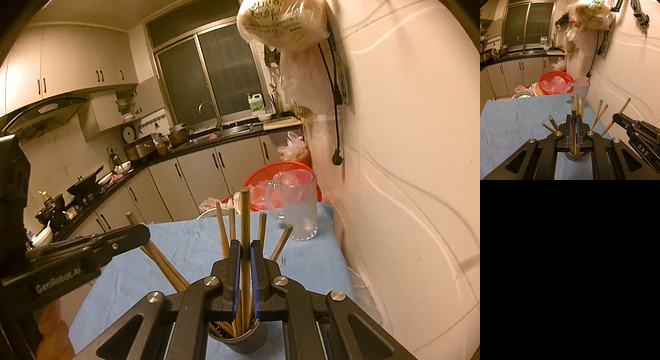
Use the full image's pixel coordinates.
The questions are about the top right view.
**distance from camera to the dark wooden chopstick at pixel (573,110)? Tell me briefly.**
It's 0.111 meters away.

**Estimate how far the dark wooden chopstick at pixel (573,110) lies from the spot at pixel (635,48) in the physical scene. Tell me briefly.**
Straight line: 0.401 meters.

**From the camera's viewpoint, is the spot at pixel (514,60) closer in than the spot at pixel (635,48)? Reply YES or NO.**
NO

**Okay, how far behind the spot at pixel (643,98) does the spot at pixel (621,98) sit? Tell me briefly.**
About 0.132 meters further away.

